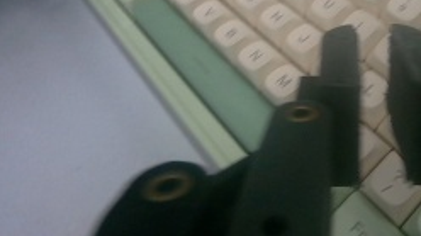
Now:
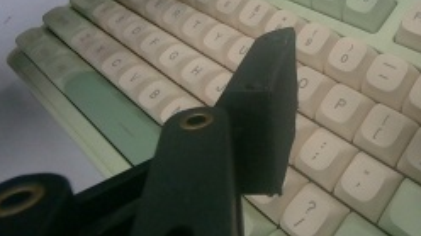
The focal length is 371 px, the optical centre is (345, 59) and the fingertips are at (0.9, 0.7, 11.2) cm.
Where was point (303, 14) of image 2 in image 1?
out of view
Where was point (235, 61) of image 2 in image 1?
[320, 16]
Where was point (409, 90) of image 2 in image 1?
out of view
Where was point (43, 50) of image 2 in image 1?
out of view
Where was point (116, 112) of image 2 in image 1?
[187, 44]
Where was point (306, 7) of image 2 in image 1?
out of view
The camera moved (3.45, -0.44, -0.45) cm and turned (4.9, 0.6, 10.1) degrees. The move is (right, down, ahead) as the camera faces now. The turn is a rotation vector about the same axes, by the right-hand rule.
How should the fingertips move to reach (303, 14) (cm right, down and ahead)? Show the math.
Same point in image 1: out of view, so can't triangulate
Depth ≈ 17.7 cm
Right of the camera = (x - centre x) · depth / focal length = (303 - 345) · 17.7 / 371 = -2.0 cm
Down from the camera = (y - centre y) · depth / focal length = (14 - 59) · 17.7 / 371 = -2.1 cm
Offset = (right, down, depth) - fingertips = (-2.0, -2.1, 17.7) - (0.9, 0.7, 11.2) = (-2.9, -2.8, 6.5) cm
If I closed now, would that point be between the fingertips? no
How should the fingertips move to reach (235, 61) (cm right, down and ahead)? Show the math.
Same point in image 1: (320, 16)
Lens distortion: small
Without the rotation = (320, 16) rotated by (-4.9, -0.6, -10.1) degrees = (312, 53)
Parallax in x = 312 - 235 = 77 px
Pixels from centre = 312 - 345 = -33 px
Depth = (focal length · move right - pixels from centre · move ahead) / parallax = (371 · 3.45 - (-33) · (-0.45)) / 77 = (1279.95 - 14.85) / 77 = 1265.1 / 77 = 16.4 cm
Right of the camera = (x - centre x) · depth / focal length = (235 - 345) · 16.4 / 371 = -4.9 cm
Down from the camera = (y - centre y) · depth / focal length = (61 - 59) · 16.4 / 371 = 0.1 cm
Offset = (right, down, depth) - fingertips = (-4.9, 0.1, 16.4) - (0.9, 0.7, 11.2) = (-5.8, -0.6, 5.2) cm
If I closed now, would that point be between the fingertips? no
